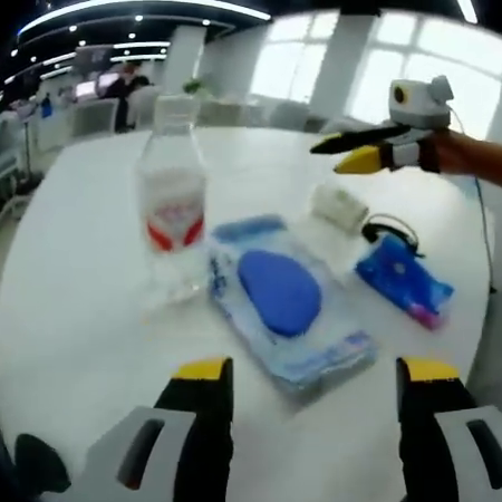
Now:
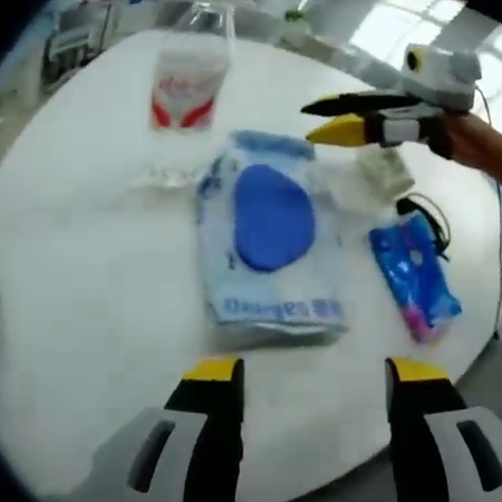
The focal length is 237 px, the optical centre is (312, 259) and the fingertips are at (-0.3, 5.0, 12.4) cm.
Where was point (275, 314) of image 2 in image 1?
[327, 360]
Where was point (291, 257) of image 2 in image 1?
[312, 313]
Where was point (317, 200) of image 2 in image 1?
[305, 259]
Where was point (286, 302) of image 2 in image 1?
[328, 348]
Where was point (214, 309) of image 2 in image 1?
[282, 377]
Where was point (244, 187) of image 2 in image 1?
[247, 275]
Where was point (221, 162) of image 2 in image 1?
[217, 261]
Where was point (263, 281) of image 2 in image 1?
[303, 341]
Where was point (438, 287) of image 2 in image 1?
[427, 281]
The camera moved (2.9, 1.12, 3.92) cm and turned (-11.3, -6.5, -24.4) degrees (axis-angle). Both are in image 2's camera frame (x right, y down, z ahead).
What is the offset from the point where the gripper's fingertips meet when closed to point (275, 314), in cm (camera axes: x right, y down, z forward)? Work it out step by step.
Same point in image 1: (327, 360)
Lens distortion: small
Corrected for the turn = (327, 360) rotated by (11.3, 6.5, 24.4) degrees = (320, 313)
Disparity in x = 320 - 275 = 45 px
Pixels from centre = 320 - 312 = 8 px
Depth = (focal length * move right - pixels from centre * move ahead) / disparity = (237 * 2.9 - 8 * 3.92) / 45 = (687.3 - 31.36) / 45 = 655.94 / 45 = 14.6 cm
Right of the camera = (x - centre x) * depth / focal length = (275 - 312) * 14.6 / 237 = -2.3 cm
Down from the camera = (y - centre y) * depth / focal length = (314 - 259) * 14.6 / 237 = 3.4 cm
Offset = (right, down, depth) - fingertips = (-2.3, 3.4, 14.6) - (-0.3, 5.0, 12.4) = (-2.0, -1.6, 2.2) cm
Would closing now pinch that exact spot? no
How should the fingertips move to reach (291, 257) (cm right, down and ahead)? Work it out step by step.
Same point in image 1: (312, 313)
Lens distortion: small
Corrected for the turn = (312, 313) rotated by (11.3, 6.5, 24.4) degrees = (326, 268)
Disparity in x = 326 - 291 = 35 px
Pixels from centre = 326 - 312 = 14 px
Depth = (focal length * move right - pixels from centre * move ahead) / disparity = (237 * 2.9 - 14 * 3.92) / 35 = (687.3 - 54.88) / 35 = 632.42 / 35 = 18.1 cm
Right of the camera = (x - centre x) * depth / focal length = (291 - 312) * 18.1 / 237 = -1.6 cm
Down from the camera = (y - centre y) * depth / focal length = (257 - 259) * 18.1 / 237 = -0.2 cm
Offset = (right, down, depth) - fingertips = (-1.6, -0.2, 18.1) - (-0.3, 5.0, 12.4) = (-1.3, -5.2, 5.7) cm
Would closing now pinch that exact spot? no
